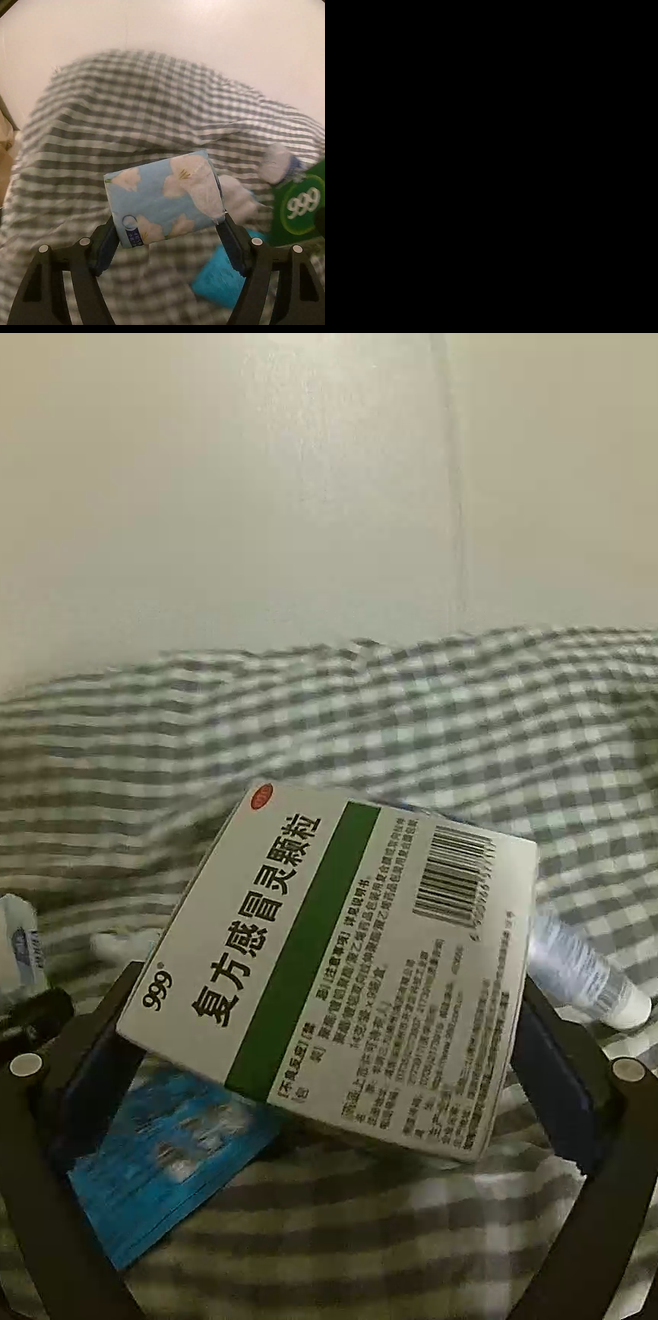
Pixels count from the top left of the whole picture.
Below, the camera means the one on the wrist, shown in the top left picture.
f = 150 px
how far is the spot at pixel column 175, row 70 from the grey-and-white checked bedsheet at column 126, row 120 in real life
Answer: Around 125 millimetres
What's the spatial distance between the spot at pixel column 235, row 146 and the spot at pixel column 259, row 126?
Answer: Around 74 millimetres
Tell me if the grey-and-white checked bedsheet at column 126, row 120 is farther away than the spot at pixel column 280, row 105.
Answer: No
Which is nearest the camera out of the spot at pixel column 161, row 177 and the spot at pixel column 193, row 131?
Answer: The spot at pixel column 161, row 177
